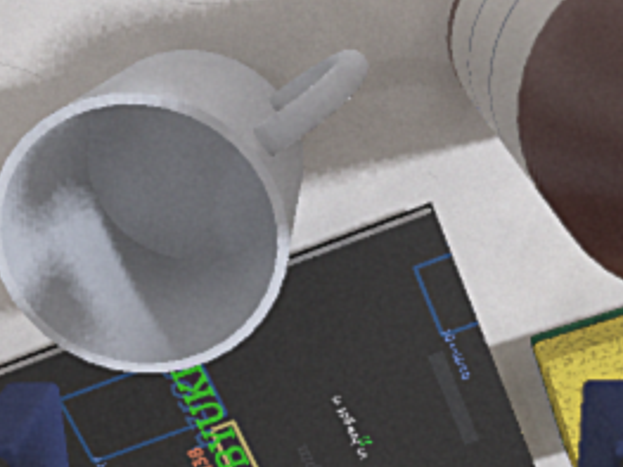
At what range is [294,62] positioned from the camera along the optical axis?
306 millimetres

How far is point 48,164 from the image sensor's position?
272 millimetres

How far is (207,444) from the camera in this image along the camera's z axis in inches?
13.71

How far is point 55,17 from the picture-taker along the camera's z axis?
304 mm

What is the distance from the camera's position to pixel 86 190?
314 millimetres

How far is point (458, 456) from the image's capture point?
0.346 meters

